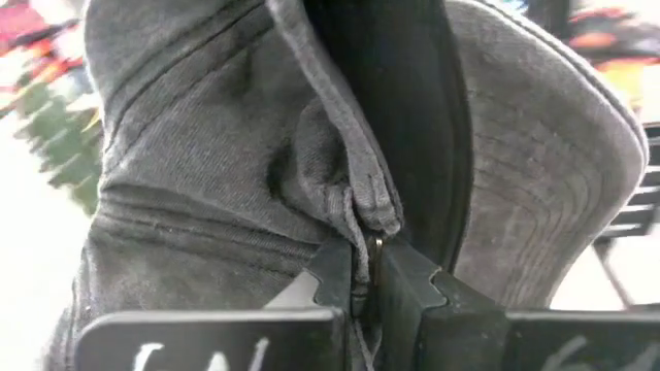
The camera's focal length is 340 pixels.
1. is the spot at (277, 221) behind the spot at (40, 22) depth-wise
No
2. Determine the distance from the spot at (208, 192) to the spot at (429, 272). Measure in centimeters. Number only.
7.5
3. what depth is the spot at (494, 69) at
Measure in centimeters. Number only.
10.7
4. Pick the nearer of the spot at (208, 192) and the spot at (429, 272).
spot at (429, 272)
5. is the spot at (460, 205) closer than 26 centimetres to the camera
Yes
6. What's the distance to the spot at (0, 187) from the camera position? Measure in centimeters. Number only.
283.1
7. I want to know how far the spot at (460, 205) is from the spot at (40, 22). Measure in centimeters. Number only.
320.3
